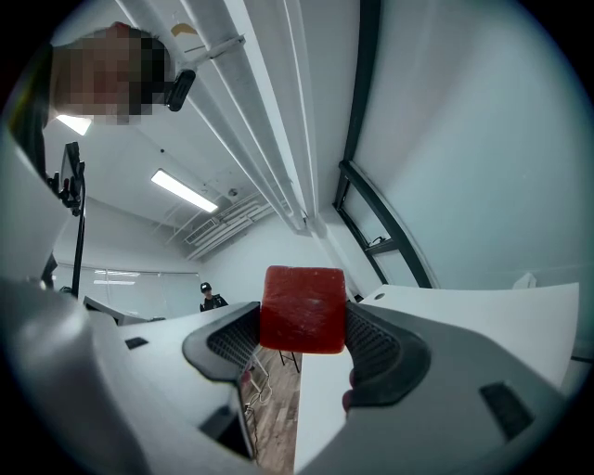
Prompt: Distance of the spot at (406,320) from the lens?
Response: 2.6 inches

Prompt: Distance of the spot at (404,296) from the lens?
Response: 20.3 inches

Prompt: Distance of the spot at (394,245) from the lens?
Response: 44.2 inches

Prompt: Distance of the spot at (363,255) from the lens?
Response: 74.5 inches

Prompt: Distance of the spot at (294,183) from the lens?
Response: 68.6 inches

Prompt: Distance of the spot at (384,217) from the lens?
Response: 39.8 inches

